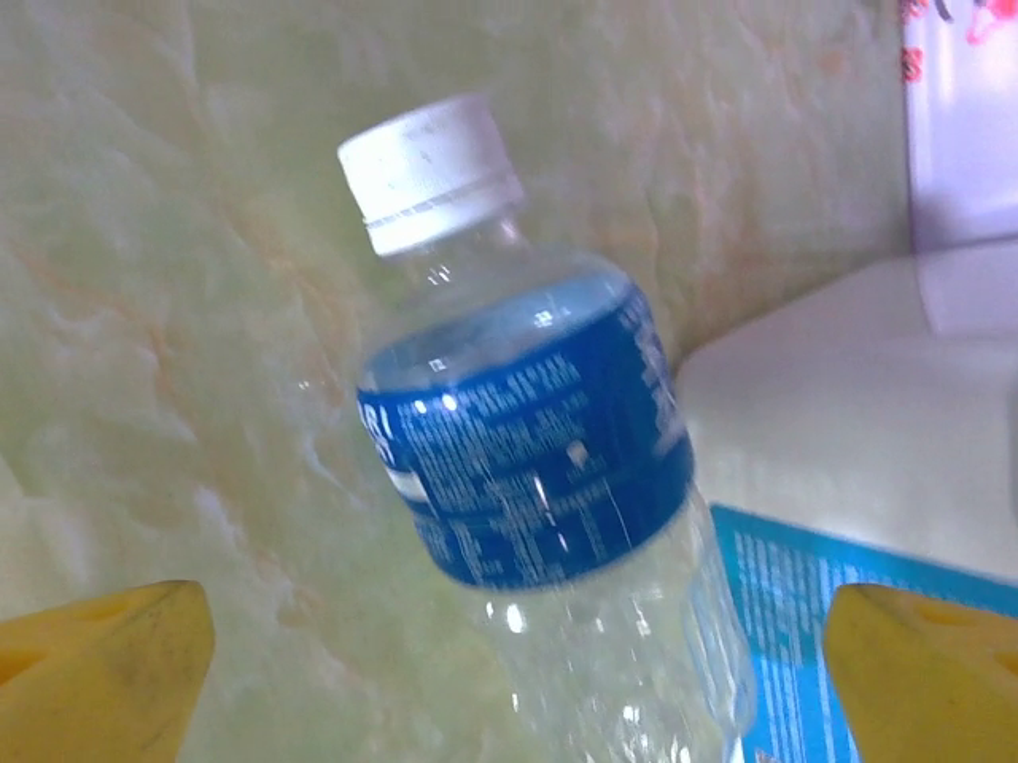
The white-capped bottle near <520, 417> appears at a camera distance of 4.4 inches.
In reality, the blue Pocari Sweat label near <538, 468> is 2.3 inches wide.
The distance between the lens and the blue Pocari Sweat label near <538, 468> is 4.5 inches.
